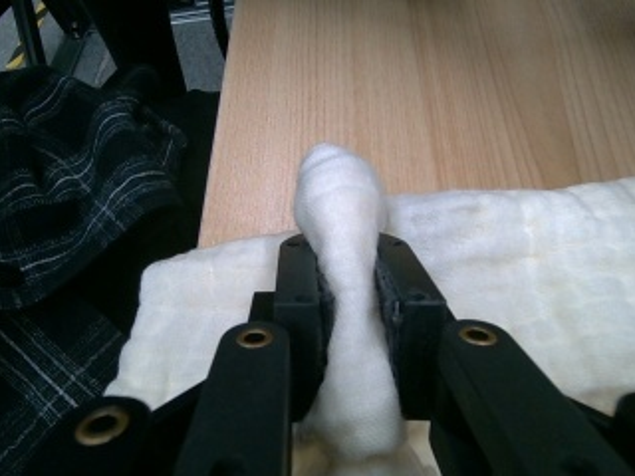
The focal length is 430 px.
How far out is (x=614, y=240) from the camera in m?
0.13

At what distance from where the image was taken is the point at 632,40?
0.541 ft

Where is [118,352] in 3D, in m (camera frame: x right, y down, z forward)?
(-0.085, 0.048, 0.180)

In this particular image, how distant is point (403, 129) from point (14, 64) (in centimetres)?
151.1

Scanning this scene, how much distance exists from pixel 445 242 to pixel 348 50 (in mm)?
98

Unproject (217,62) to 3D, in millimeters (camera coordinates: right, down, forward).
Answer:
(-274, -480, 1168)

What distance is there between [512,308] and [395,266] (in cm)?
5.8

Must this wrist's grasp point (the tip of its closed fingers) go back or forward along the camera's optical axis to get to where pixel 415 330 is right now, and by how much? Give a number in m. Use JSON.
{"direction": "back", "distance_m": 0.040}

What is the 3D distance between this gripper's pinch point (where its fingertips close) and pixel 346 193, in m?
0.02

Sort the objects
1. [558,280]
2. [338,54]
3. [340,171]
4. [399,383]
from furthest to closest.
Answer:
[338,54], [558,280], [340,171], [399,383]

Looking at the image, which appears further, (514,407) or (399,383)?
(399,383)

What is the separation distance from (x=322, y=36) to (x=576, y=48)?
10.1 cm

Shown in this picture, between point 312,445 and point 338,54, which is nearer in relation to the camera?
point 312,445

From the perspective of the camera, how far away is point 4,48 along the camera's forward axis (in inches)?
50.85

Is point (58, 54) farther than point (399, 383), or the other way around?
point (58, 54)

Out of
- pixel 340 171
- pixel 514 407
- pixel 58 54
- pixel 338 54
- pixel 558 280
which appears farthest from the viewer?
pixel 58 54

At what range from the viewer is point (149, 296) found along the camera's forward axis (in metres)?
0.12

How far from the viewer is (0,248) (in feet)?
0.58

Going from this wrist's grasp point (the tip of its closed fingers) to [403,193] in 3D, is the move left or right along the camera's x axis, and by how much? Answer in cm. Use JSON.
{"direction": "right", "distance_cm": 2.3}

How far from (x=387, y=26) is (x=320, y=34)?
0.03 m

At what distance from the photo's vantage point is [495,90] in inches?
6.39

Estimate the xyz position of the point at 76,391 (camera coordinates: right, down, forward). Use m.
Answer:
(-0.098, 0.062, 0.171)

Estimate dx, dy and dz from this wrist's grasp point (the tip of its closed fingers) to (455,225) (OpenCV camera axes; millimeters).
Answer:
(37, -10, 23)

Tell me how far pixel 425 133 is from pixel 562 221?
54 millimetres

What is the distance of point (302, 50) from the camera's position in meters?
0.19

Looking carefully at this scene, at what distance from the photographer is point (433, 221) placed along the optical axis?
135mm

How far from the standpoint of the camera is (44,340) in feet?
0.56
